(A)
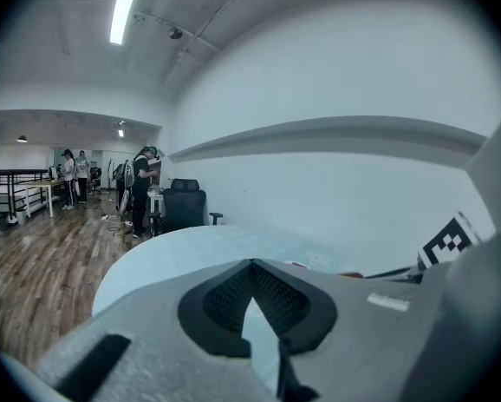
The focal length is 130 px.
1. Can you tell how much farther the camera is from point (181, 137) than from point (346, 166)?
1.24 m.
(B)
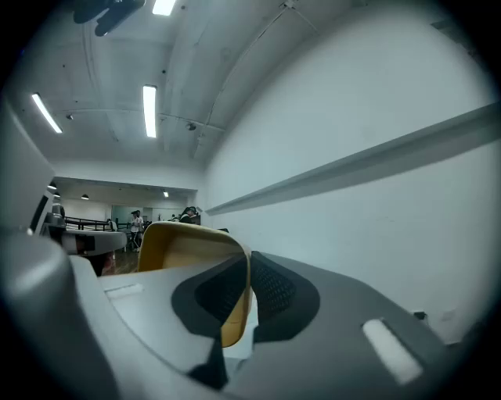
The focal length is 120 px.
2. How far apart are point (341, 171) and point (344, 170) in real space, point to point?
0.02 m.
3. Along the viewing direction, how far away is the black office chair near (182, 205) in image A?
1.46 m.
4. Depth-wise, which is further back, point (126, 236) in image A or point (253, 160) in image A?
Point (126, 236) in image A.
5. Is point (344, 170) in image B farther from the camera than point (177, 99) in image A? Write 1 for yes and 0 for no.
0
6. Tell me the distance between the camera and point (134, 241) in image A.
1.65 m.
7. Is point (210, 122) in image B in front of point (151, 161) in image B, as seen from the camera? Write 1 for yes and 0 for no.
1
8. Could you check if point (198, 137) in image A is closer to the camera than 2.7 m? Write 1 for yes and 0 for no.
1
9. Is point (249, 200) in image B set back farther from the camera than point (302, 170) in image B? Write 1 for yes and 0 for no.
1
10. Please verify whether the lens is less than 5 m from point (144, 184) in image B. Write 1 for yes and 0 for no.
1
